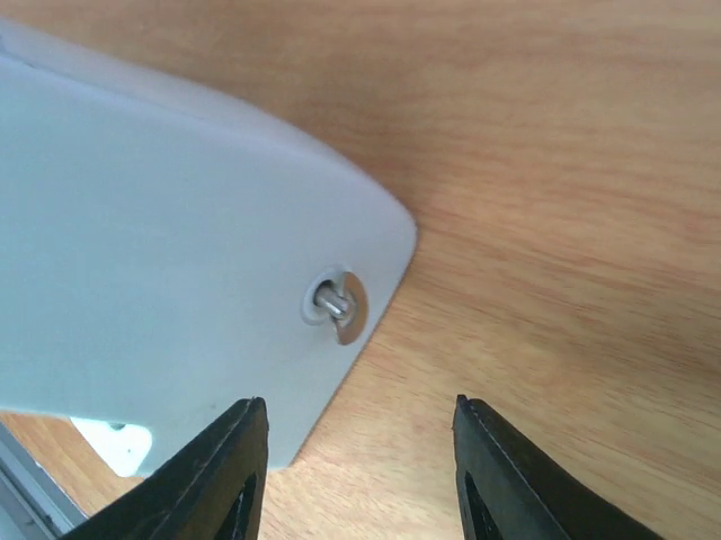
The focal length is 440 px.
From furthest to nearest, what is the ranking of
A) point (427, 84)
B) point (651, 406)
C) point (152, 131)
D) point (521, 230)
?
point (427, 84), point (521, 230), point (651, 406), point (152, 131)

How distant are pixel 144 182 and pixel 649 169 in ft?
0.45

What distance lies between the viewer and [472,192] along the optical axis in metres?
0.15

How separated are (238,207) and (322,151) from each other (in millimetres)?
34

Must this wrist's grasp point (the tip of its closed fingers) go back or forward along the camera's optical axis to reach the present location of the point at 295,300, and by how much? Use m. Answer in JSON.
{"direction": "forward", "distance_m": 0.024}

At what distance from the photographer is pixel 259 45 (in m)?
0.22

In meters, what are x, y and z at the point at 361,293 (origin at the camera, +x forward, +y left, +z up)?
(0.132, -0.001, -0.008)

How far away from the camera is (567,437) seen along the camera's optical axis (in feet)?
0.41

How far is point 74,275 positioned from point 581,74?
15.6cm

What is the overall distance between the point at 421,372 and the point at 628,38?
128 mm

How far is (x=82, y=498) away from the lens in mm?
200

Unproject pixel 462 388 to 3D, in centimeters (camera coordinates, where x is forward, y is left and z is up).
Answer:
(14.0, -3.3, -3.9)

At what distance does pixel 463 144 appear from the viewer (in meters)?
0.16

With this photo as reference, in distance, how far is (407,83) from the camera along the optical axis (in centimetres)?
17.4

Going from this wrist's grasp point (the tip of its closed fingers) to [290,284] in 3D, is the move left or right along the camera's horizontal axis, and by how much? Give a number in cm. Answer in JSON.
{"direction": "left", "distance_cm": 1.8}

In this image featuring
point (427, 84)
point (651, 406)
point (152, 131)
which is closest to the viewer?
point (152, 131)

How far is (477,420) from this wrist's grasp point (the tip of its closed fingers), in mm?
27

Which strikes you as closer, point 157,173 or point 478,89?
point 157,173

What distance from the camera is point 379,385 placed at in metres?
0.15

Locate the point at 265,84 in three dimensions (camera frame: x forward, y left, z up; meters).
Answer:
(0.209, 0.044, 0.086)

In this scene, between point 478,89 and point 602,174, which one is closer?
point 602,174

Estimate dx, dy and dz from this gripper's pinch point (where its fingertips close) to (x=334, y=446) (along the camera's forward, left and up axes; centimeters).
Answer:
(5.9, 0.9, -2.9)

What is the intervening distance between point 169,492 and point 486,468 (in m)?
0.05

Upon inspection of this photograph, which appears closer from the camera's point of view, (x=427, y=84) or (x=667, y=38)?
(x=667, y=38)

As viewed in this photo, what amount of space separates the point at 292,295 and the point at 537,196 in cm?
8.6

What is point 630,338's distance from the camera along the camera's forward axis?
124 mm

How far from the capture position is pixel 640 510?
11.4 centimetres
